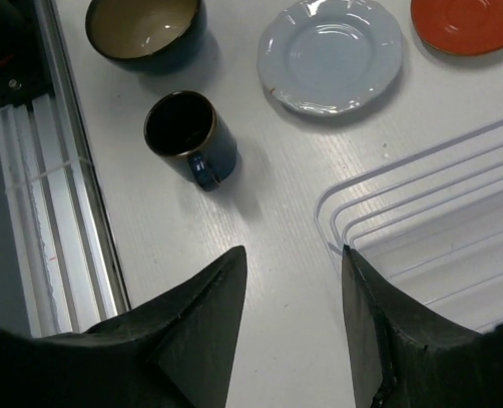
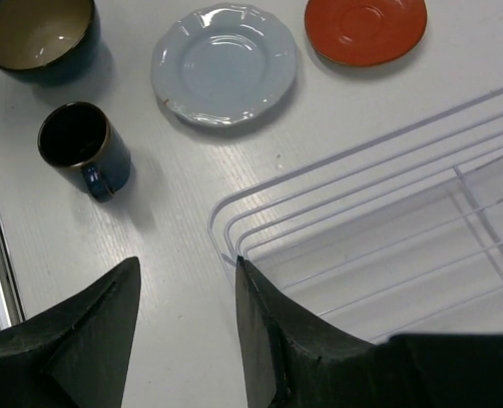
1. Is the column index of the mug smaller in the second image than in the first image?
yes
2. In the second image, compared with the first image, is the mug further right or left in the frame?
left
